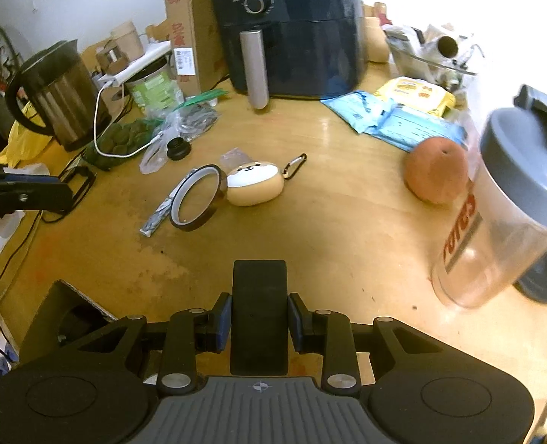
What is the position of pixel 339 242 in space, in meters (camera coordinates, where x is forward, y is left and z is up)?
(0.292, -0.069, -0.021)

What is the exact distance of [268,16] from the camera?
35.0cm

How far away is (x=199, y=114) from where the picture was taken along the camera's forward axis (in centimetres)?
47.3

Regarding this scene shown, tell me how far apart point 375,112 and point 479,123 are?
161 millimetres

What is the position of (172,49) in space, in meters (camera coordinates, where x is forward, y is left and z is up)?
(0.446, 0.189, 0.335)

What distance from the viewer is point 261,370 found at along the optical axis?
0.360ft

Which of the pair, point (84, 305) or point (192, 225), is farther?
point (192, 225)

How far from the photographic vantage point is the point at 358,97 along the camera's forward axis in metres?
0.427

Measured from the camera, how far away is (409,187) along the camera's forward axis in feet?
1.058

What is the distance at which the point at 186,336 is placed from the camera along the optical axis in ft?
0.249

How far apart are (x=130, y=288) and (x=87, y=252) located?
115 millimetres

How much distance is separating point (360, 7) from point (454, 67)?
204mm

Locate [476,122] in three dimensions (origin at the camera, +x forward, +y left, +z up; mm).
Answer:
(282, -267, 132)

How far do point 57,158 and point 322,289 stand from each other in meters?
0.701

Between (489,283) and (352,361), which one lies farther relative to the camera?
(489,283)

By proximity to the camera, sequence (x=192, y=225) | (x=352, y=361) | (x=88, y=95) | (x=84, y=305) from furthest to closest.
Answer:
(x=88, y=95), (x=192, y=225), (x=84, y=305), (x=352, y=361)

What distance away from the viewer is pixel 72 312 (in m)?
0.212

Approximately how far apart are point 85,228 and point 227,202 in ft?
0.779

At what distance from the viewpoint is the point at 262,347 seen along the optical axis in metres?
0.115

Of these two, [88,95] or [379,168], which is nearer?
[379,168]

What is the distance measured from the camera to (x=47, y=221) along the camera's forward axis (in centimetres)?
40.5

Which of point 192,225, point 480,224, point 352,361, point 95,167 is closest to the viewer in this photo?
point 352,361

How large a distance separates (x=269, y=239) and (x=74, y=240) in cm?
30.8
